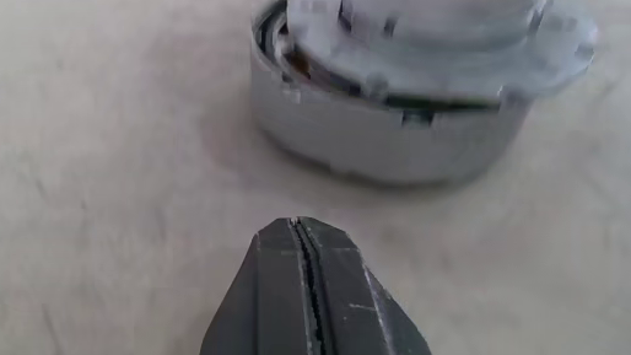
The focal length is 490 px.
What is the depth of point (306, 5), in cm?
13.2
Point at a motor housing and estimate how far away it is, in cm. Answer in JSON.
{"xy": [387, 129], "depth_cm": 11.4}
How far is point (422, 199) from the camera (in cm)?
12.3
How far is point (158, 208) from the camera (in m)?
0.12
